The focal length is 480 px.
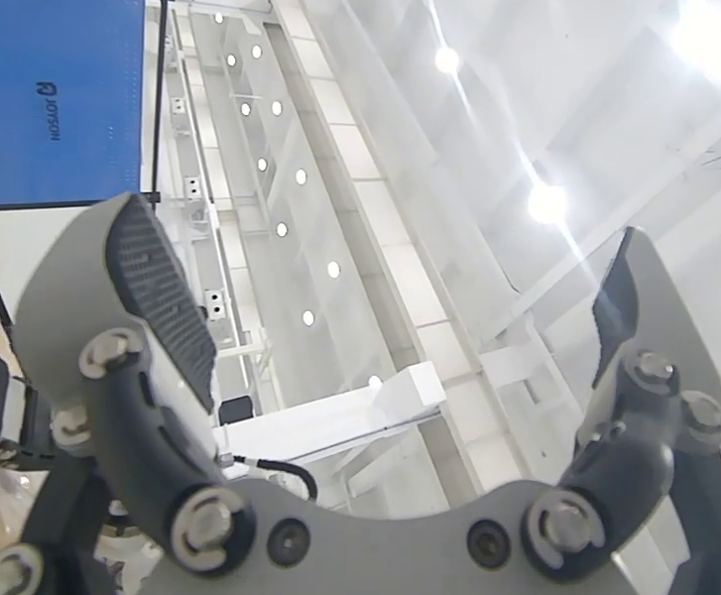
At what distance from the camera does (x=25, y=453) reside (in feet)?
0.89

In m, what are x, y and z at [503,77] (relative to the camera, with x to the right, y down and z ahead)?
(1.681, -2.561, 5.138)

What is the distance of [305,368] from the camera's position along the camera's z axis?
7.73m

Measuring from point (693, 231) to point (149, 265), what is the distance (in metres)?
5.06

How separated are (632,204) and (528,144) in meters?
1.34

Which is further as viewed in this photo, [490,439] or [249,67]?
[249,67]

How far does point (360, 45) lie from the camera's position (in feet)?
22.46

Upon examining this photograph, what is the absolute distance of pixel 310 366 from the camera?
774.7 cm

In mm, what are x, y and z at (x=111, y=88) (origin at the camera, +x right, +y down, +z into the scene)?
(-1276, -1050, 2297)

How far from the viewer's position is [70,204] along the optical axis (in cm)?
290.7

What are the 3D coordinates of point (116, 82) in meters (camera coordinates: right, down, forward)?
(-1.243, -1.073, 2.276)

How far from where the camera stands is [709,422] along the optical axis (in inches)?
3.06

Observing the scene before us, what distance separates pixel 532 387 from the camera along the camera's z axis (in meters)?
5.78

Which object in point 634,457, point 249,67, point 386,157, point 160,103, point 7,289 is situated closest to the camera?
point 634,457

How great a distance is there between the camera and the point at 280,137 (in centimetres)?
802.2

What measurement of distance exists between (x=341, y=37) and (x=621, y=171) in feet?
16.57

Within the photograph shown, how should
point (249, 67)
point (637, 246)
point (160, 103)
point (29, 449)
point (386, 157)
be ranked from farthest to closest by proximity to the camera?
point (249, 67)
point (386, 157)
point (160, 103)
point (29, 449)
point (637, 246)

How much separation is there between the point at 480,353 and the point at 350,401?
66.98 inches

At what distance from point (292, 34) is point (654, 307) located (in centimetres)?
867.2

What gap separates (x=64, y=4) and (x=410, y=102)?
5228 millimetres

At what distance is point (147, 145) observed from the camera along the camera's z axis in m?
2.66

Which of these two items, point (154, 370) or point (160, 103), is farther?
point (160, 103)

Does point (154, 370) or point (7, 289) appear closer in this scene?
point (154, 370)
